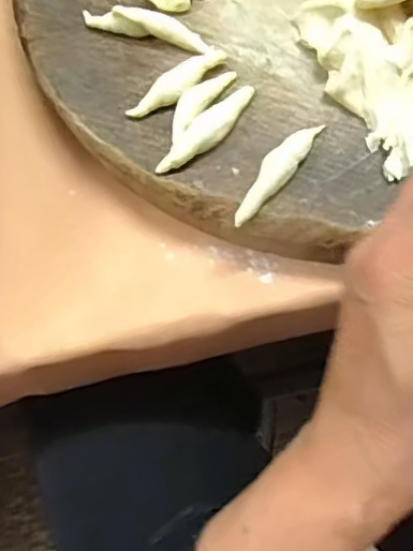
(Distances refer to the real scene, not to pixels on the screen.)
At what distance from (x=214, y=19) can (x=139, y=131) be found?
0.231 ft

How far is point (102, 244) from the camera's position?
1.094 feet

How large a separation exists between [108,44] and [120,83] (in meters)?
0.023

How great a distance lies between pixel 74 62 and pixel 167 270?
0.371 ft

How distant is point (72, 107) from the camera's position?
313 millimetres

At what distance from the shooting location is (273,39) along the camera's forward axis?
306 millimetres

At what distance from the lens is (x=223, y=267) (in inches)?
12.58

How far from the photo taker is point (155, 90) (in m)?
0.300

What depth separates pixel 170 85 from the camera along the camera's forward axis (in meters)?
0.299

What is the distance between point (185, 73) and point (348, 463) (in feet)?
0.646

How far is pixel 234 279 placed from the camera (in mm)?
317

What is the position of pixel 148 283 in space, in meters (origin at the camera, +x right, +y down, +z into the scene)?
(-0.028, 0.003, 0.325)

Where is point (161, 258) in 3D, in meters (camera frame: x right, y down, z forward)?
(-0.022, -0.009, 0.326)

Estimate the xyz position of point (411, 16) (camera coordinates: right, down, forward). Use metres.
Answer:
(0.096, -0.122, 0.276)

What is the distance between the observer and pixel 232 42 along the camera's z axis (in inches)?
12.17

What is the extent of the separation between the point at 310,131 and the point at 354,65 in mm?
36

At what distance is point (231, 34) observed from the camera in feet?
1.016
